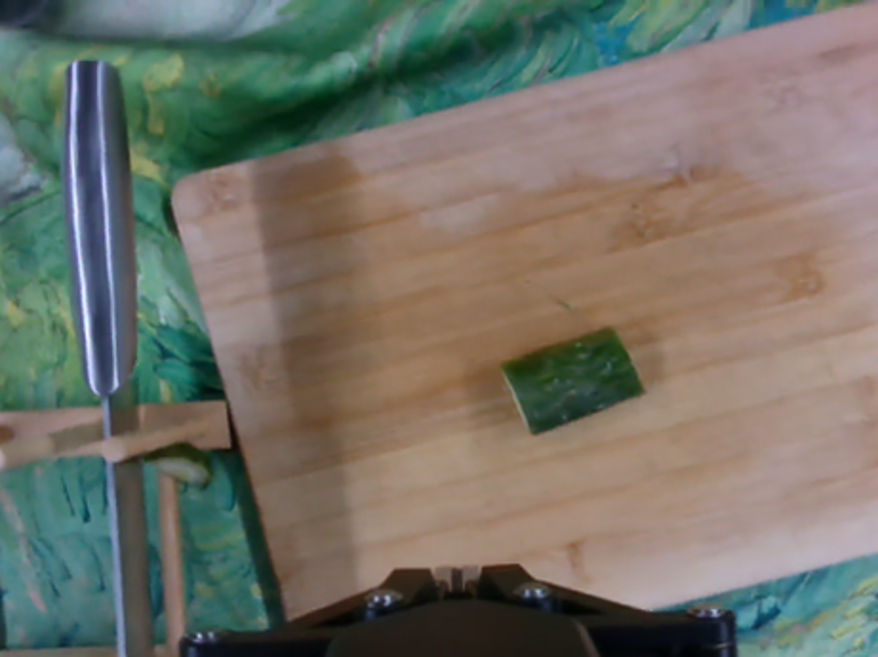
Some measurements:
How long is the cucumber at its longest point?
5 cm
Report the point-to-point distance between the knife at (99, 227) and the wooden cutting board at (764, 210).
27 cm
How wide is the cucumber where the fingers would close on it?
3 cm
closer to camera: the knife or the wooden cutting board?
the knife
